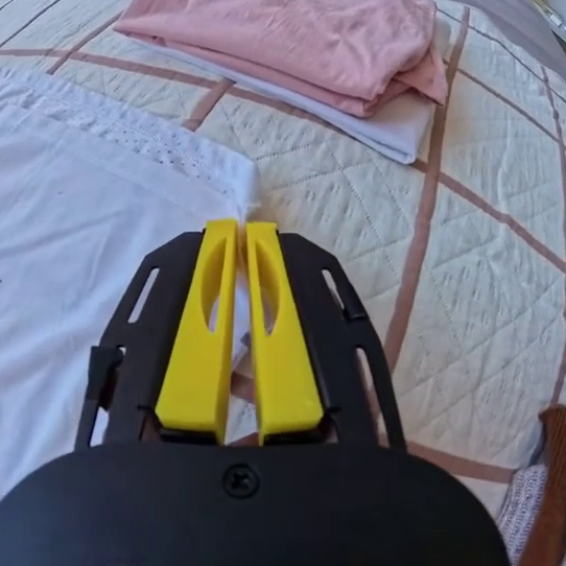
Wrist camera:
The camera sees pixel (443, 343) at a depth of eighteen centimetres.
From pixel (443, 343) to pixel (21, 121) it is thirty-nine centimetres.
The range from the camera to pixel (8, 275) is fifteen centimetres.
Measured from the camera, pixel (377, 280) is eighteen centimetres away.
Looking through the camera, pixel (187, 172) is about eighteen centimetres away.
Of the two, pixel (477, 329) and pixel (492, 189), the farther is pixel (492, 189).
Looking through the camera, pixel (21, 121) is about seventeen centimetres away.
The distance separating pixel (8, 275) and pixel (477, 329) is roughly thirty-four centimetres.
